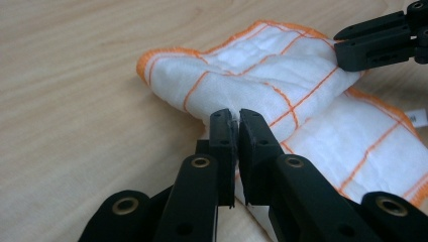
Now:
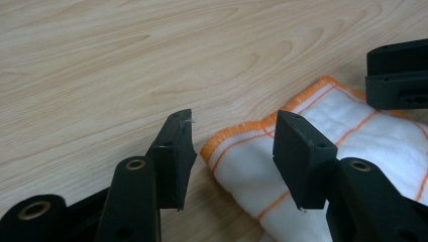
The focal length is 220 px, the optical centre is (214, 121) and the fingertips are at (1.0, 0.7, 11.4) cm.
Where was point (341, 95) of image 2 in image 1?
[274, 29]
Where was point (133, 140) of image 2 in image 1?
[85, 82]
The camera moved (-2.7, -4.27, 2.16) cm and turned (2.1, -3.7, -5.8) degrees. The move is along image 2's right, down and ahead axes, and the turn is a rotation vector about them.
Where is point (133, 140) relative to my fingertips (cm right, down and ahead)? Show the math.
In image 1: (85, 82)
Lens distortion: small
Without the rotation = (85, 82) rotated by (-2.1, 3.7, 5.8) degrees = (108, 80)
Shift in y = 80 - 140 = -60 px
Pixels from centre = 80 - 121 = -41 px
Depth = (focal length × move down - pixels from centre × move ahead) / shift = (220 × (-4.27) - (-41) × 2.16) / (-60) = (-939.4 - (-88.56)) / (-60) = -850.84 / (-60) = 14.2 cm
Right of the camera = (x - centre x) × depth / focal length = (133 - 214) × 14.2 / 220 = -5.2 cm
Down from the camera = (y - centre y) × depth / focal length = (140 - 121) × 14.2 / 220 = 1.2 cm
From the fingertips = (right, down, depth) - fingertips = (-5.2, 1.2, 14.2) - (1.0, 0.7, 11.4) = (-6.2, 0.5, 2.8) cm
Would the fingertips close on that exact spot? no
